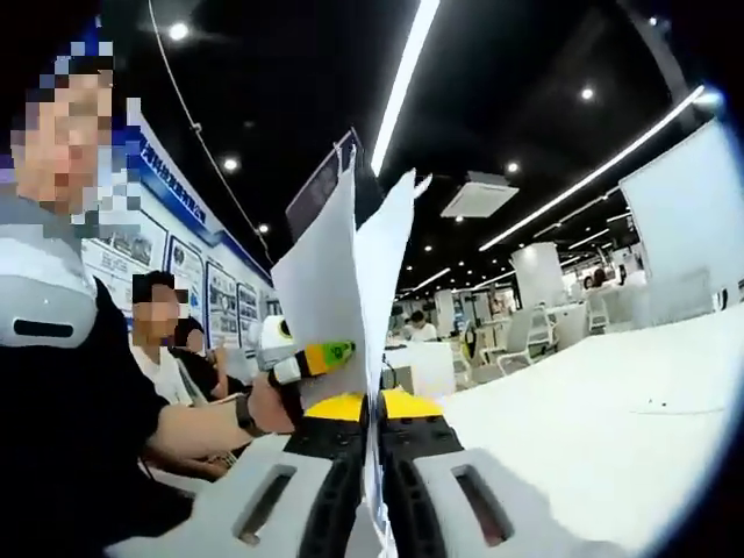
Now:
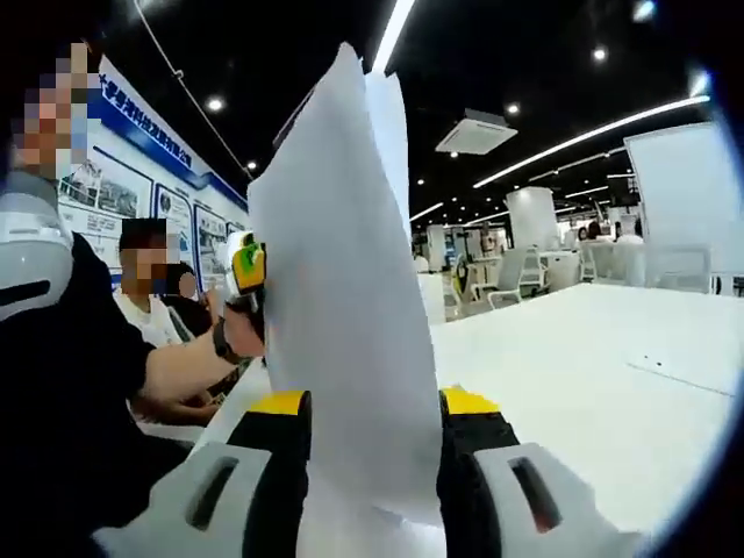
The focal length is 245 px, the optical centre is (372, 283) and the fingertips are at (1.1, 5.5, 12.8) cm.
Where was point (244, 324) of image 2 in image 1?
[275, 402]
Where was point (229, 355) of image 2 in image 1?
[252, 428]
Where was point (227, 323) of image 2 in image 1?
[253, 398]
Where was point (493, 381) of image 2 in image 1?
[501, 446]
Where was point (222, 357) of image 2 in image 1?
[244, 429]
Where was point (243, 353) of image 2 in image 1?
[266, 429]
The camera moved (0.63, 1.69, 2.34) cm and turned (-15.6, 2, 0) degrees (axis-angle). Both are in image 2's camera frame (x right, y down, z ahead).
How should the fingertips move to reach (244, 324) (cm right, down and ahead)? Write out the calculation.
Match in image 1: (275, 402)
Lens distortion: too large to triangulate
Estimated depth ≈ 26.0 cm
Right of the camera ≈ -15.2 cm
Down from the camera ≈ 5.0 cm
From the fingertips = (right, down, depth) − fingertips = (-15.2, 5.0, 26.0) − (1.1, 5.5, 12.8) = (-16.3, -0.5, 13.2) cm
Would the fingertips close on that exact spot? no
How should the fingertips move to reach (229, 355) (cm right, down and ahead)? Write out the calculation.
Match in image 1: (252, 428)
Lens distortion: too large to triangulate
Estimated depth ≈ 27.5 cm
Right of the camera ≈ -19.0 cm
Down from the camera ≈ 9.6 cm
From the fingertips = (right, down, depth) − fingertips = (-19.0, 9.6, 27.5) − (1.1, 5.5, 12.8) = (-20.1, 4.1, 14.7) cm
Would the fingertips close on that exact spot? no
